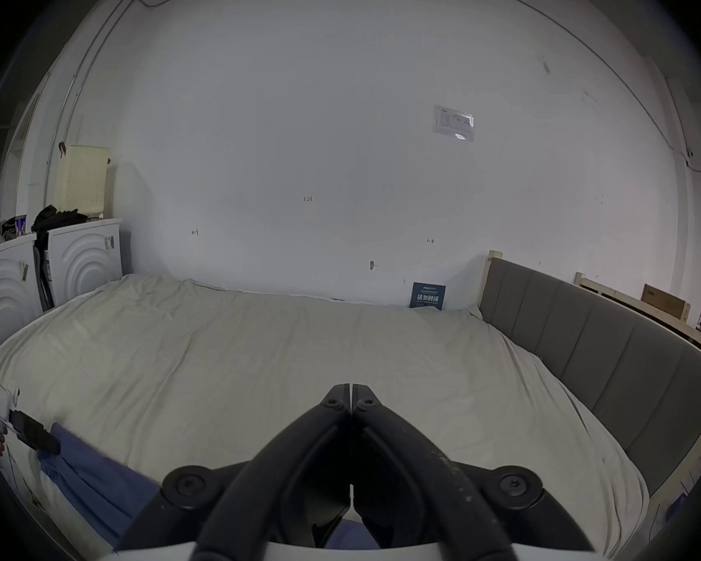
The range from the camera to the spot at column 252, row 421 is 37.0cm.
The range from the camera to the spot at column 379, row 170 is 102.8cm.
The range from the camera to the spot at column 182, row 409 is 34.3cm.
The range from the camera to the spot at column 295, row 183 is 104.8cm.
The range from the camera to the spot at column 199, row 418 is 33.9cm.
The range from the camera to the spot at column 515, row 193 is 102.2cm.
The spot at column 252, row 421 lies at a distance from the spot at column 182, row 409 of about 15.2cm.
